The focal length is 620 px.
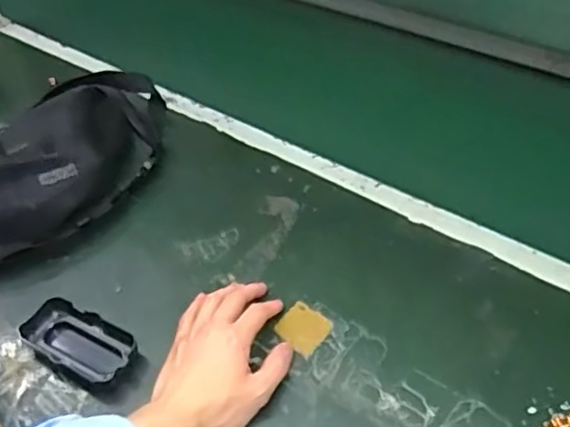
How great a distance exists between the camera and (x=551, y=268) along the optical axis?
605 mm

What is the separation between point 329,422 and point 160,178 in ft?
1.12

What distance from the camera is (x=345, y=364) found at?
546mm

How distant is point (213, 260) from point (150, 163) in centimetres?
15.4

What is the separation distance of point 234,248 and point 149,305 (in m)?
0.10

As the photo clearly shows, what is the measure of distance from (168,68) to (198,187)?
54.9 cm

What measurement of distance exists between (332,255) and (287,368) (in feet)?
0.47

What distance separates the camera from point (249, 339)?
1.738 ft

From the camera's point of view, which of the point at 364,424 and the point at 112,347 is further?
the point at 112,347

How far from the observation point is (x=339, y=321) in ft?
1.91

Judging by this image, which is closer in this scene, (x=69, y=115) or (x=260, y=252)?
(x=260, y=252)

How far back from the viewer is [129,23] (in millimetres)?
1252

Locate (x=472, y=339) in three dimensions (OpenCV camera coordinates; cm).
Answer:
(16.6, 11.1, 55.2)

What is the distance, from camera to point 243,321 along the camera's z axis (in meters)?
0.54

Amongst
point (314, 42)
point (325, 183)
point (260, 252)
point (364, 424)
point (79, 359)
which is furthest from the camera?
point (314, 42)

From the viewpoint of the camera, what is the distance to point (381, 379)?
21.05 inches

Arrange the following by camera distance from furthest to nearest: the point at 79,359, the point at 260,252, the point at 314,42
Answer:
the point at 314,42 > the point at 260,252 > the point at 79,359

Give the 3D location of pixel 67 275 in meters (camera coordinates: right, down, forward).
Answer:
(-0.220, 0.063, 0.635)

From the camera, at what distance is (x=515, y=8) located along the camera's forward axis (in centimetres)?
115.6

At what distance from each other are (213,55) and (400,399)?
0.79 metres

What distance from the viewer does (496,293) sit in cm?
58.4

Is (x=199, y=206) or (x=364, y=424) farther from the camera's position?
(x=199, y=206)

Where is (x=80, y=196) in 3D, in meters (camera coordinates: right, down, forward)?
(-0.218, -0.019, 0.671)
